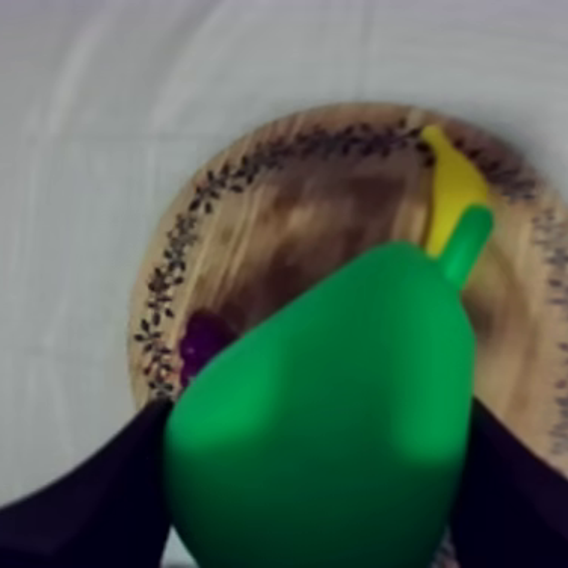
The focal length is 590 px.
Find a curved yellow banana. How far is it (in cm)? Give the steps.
Pixel: (459, 185)
Edge pixels: (432, 191), (488, 190)
Size in the image = sqrt((488 - 432)^2 + (191 - 190)^2) = 56 px
Actual size ≈ 3.2 cm
Distance = focal length * actual size / size in the image = 590 * 3.2 / 56 = 33.7 cm
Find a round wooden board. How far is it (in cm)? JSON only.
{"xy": [311, 192], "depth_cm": 36.4}
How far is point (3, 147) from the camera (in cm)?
41.6
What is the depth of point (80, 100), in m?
0.401
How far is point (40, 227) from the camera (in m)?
0.410
